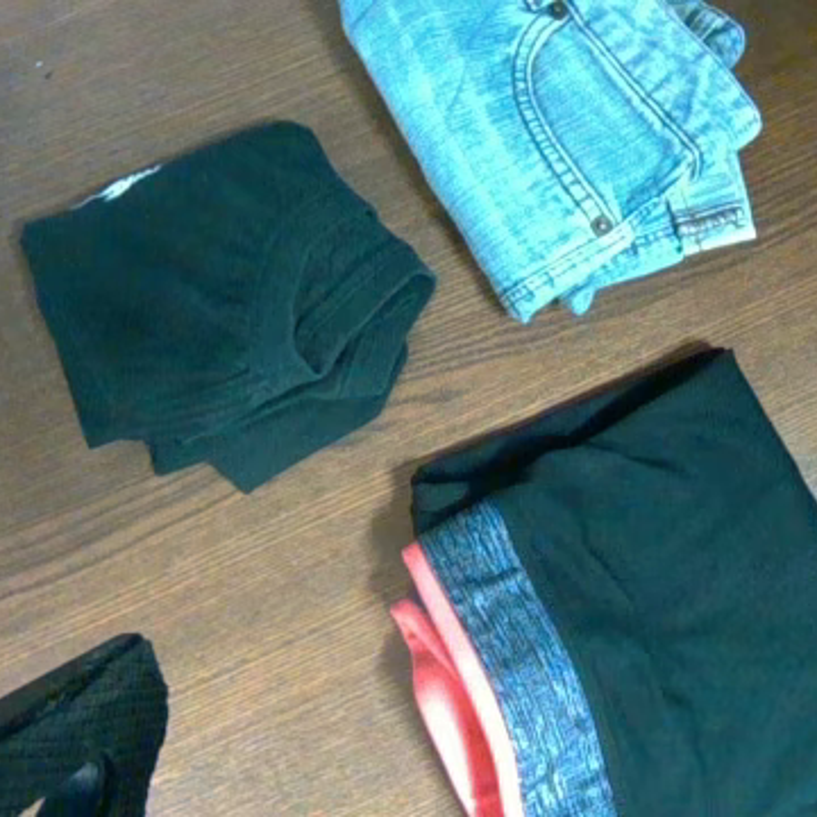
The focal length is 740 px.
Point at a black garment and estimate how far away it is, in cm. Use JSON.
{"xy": [232, 287], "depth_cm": 33.7}
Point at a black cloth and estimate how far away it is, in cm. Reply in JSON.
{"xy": [686, 563], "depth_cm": 33.6}
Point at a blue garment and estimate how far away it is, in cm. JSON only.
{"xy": [575, 112], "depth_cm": 35.1}
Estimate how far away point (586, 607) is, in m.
0.317
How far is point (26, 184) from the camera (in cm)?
37.7
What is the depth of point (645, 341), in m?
0.374
